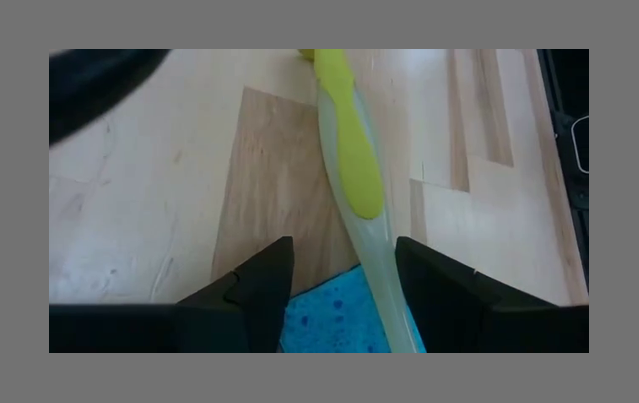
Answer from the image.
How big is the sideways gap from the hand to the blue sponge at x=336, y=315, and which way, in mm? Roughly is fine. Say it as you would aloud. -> four millimetres left
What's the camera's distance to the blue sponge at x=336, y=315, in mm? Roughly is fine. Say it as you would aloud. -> ninety-eight millimetres
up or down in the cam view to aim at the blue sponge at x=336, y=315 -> down
